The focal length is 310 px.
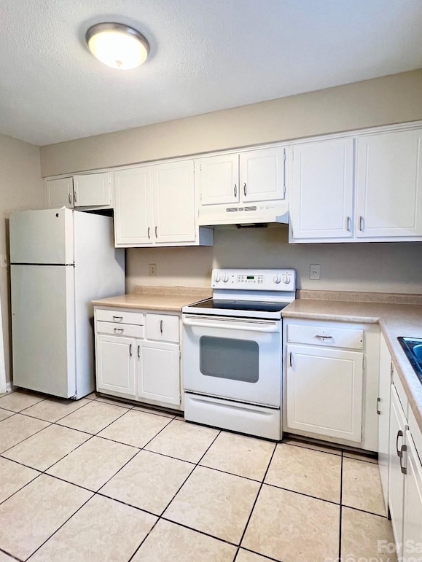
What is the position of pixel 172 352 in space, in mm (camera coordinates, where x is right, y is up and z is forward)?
(-296, -549, 2395)

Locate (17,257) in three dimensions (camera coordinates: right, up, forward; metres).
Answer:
(-1.73, 0.21, 2.78)

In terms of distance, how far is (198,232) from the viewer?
2.50m

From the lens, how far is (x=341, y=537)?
1.37 metres

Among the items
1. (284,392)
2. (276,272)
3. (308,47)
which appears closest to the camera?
(308,47)

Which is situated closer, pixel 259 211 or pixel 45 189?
pixel 259 211

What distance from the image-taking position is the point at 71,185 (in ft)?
9.88

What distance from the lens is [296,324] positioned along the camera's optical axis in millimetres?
1962

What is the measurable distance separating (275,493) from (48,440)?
1.53 m

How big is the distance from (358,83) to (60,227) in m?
2.43

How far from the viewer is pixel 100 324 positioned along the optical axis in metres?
2.68

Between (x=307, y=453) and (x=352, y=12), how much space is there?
2410 millimetres

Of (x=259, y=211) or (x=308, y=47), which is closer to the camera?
(x=308, y=47)

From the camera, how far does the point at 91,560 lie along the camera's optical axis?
1.31m

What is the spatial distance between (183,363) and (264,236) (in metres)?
1.21

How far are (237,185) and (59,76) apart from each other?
1.34m

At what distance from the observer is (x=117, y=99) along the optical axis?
7.09 ft

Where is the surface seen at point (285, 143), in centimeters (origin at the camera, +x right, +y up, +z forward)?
(54, 99, 216)

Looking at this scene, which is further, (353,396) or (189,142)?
(189,142)

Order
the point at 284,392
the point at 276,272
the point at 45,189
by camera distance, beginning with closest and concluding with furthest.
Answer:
the point at 284,392
the point at 276,272
the point at 45,189

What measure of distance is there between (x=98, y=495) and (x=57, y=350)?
4.41 feet

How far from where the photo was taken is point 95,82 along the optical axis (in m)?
1.94

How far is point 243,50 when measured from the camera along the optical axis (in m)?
1.64
